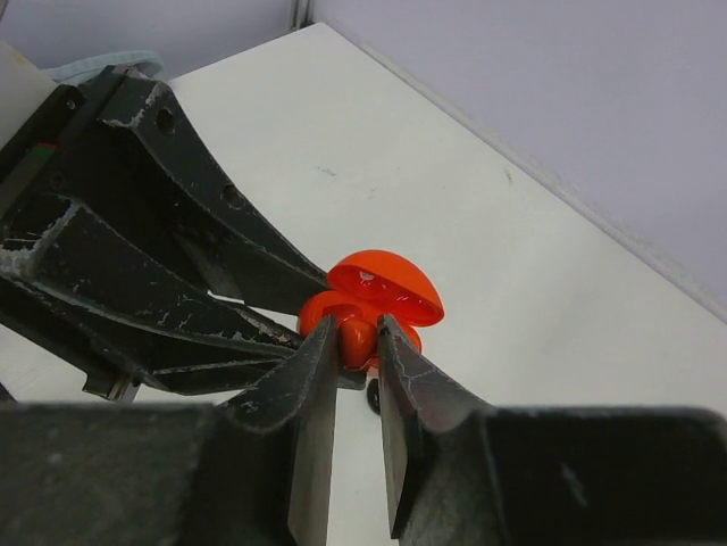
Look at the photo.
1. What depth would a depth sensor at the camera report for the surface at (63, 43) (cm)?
54.3
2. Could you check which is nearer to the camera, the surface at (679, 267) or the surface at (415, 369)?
surface at (415, 369)
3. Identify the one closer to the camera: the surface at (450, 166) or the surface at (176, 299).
surface at (176, 299)
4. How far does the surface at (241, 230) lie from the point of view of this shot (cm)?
15.0
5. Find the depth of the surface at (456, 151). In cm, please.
70.6
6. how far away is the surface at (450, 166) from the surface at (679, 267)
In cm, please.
37.6
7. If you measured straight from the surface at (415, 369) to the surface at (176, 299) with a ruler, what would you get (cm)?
7.4
